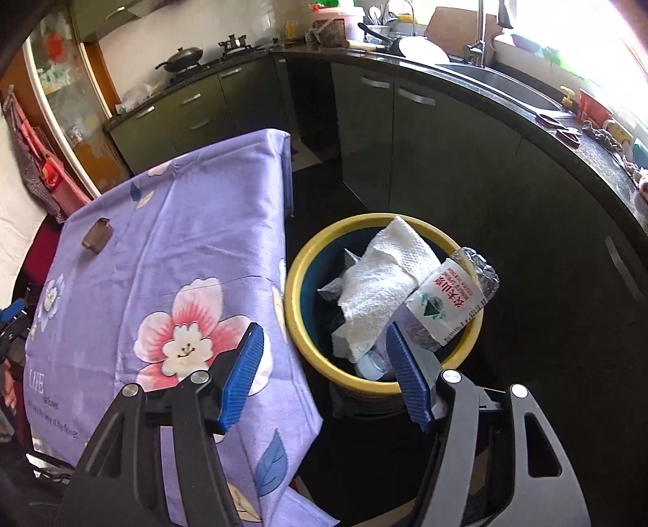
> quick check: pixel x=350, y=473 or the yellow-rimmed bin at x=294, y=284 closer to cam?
Pretty sure it's the yellow-rimmed bin at x=294, y=284.
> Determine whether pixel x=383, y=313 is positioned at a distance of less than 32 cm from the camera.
yep
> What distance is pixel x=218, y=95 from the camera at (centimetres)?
It's about 131.8 cm away.
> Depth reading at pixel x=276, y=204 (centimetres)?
Around 31.6 cm.
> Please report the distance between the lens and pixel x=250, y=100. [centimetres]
144.2 cm or so.
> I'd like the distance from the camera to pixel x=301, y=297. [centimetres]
The camera is 29.5 cm from pixel x=301, y=297.
